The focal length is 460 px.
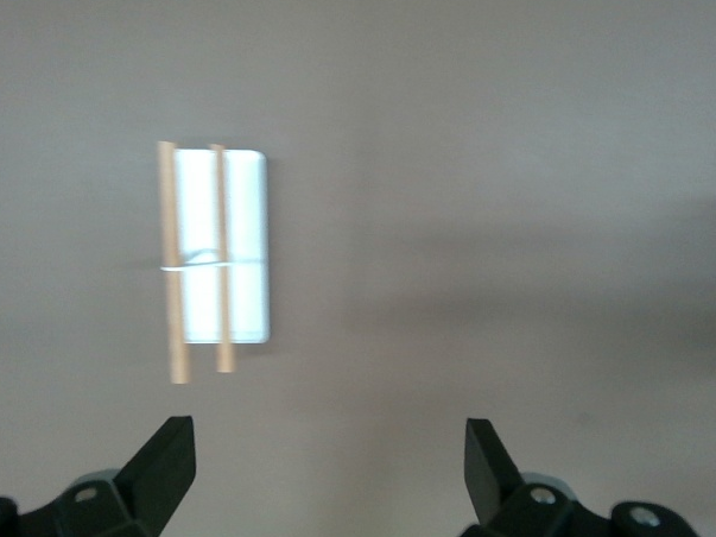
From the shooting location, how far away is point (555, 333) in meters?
0.630

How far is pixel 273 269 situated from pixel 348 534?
1.301 ft

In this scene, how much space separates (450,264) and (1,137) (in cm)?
56.5

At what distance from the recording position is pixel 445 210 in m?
0.593

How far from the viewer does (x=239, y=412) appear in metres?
0.612

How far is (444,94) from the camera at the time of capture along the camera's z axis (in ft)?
1.873

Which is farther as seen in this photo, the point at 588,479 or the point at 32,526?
the point at 588,479

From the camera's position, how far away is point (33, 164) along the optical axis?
1.794 feet

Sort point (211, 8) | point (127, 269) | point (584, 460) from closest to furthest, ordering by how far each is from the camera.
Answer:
point (211, 8) < point (127, 269) < point (584, 460)

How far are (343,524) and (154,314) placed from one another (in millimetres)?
394

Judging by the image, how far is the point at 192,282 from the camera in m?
0.572

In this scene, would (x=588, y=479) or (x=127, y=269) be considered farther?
(x=588, y=479)

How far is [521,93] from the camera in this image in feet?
1.896

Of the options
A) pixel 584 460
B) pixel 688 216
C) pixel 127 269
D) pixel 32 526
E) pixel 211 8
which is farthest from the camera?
pixel 584 460

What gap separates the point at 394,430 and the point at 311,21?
535 millimetres

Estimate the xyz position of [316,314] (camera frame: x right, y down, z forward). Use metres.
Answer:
(-0.054, 0.060, 0.600)

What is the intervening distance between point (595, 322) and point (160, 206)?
595 millimetres

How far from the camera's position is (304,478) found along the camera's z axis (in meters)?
0.634

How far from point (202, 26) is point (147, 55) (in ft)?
0.238

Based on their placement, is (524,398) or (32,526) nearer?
(32,526)

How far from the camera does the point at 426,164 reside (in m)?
0.582

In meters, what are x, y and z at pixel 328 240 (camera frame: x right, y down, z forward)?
(-0.038, -0.035, 0.587)

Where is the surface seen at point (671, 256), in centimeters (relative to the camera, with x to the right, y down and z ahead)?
(43.1, -1.7, 62.6)
